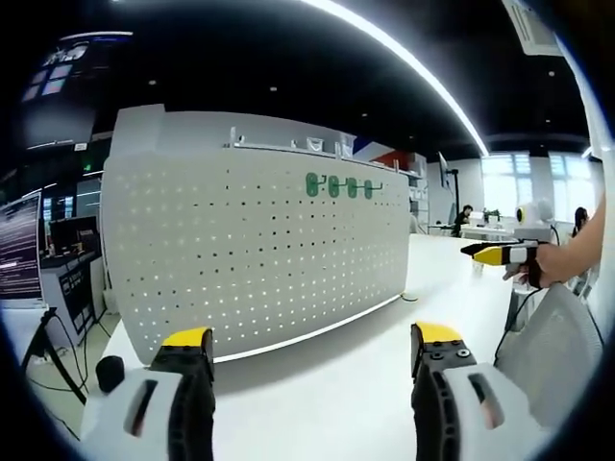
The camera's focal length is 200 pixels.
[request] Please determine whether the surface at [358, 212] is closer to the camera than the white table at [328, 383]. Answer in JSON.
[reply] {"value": false}
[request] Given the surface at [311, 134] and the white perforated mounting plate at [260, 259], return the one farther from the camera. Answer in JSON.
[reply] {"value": "surface at [311, 134]"}
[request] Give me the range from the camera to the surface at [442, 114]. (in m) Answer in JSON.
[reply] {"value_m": 2.709}
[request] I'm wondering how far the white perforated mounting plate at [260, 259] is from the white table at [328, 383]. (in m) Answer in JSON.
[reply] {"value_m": 0.236}
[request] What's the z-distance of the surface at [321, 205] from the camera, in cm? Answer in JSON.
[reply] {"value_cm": 38.5}
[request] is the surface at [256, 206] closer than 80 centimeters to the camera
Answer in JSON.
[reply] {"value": true}
